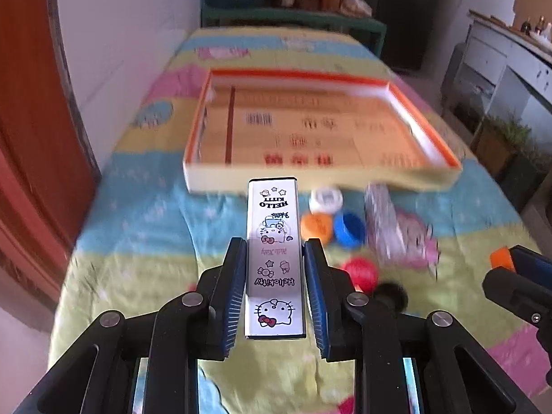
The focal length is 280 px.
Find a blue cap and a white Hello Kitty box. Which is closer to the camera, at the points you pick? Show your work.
Blue cap: pixel (349, 228), depth ≈ 21.8 cm
White Hello Kitty box: pixel (274, 225), depth ≈ 12.6 cm
Compare the depths: 12.6 < 21.8
Answer: white Hello Kitty box
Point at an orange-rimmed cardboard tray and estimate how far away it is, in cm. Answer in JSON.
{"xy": [319, 175], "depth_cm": 25.0}
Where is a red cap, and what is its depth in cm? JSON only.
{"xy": [359, 270], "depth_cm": 19.3}
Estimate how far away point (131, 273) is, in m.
0.18
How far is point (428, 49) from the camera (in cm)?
209.1
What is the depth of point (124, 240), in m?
0.20
